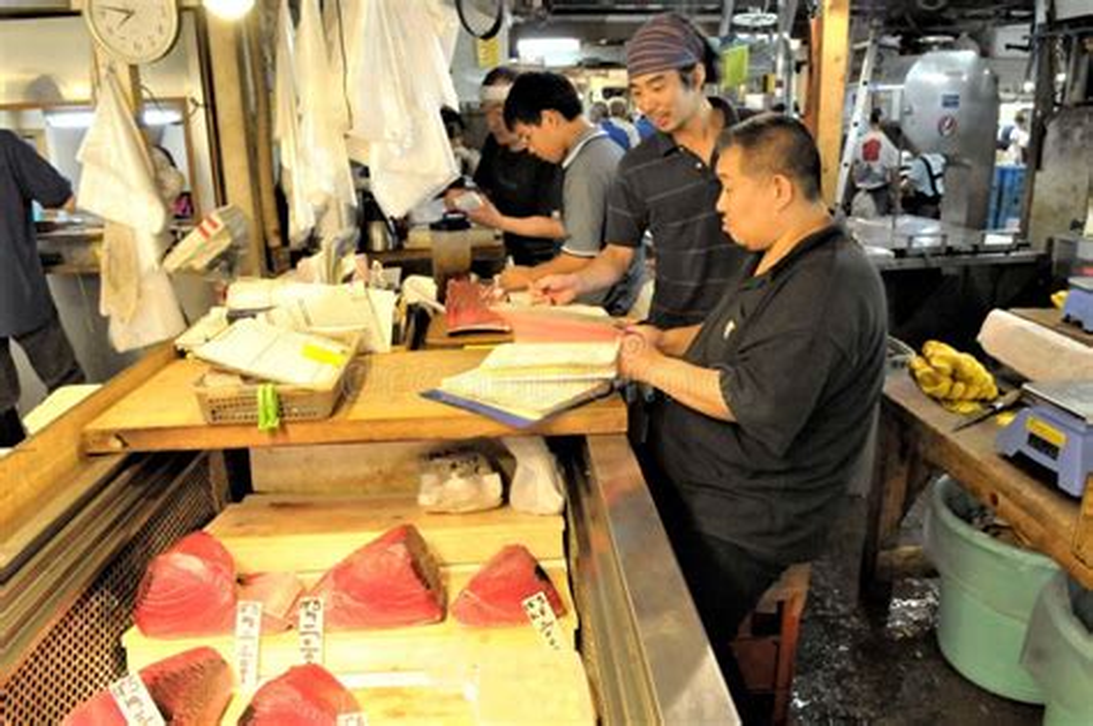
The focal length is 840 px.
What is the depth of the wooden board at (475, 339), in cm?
223.4
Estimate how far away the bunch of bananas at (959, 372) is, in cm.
278.9
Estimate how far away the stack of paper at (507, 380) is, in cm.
166.6
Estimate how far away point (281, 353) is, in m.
1.66
